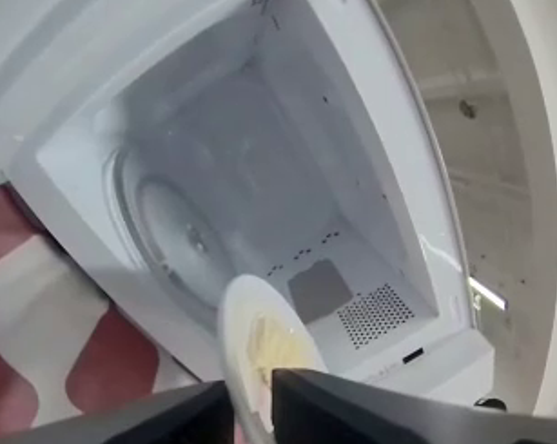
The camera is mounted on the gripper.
Measured from the camera, the closer of the point at 323,102 and the point at 75,98 is the point at 75,98.
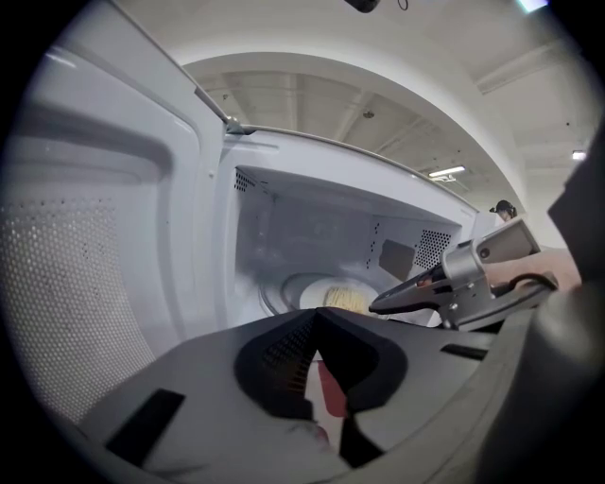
Measured from the camera, the closer of the point at 262,236 and the point at 195,264 is the point at 195,264.
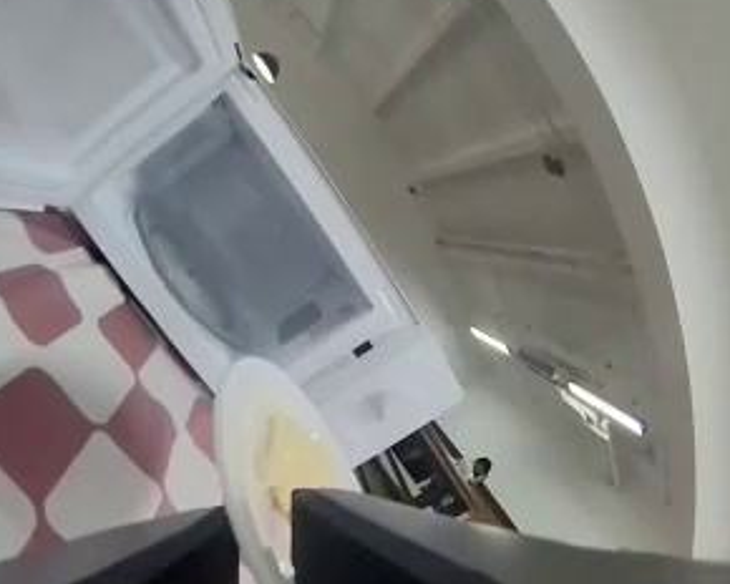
Measured from the camera, the closer of the point at 185,41 and the point at 235,295 is the point at 185,41.
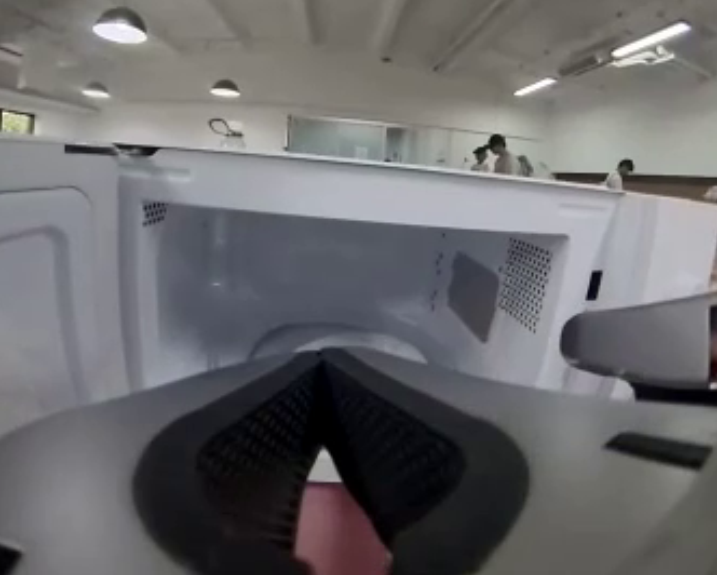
Measured from the camera, the closer of the point at 128,260 and the point at 448,405 is the point at 448,405.
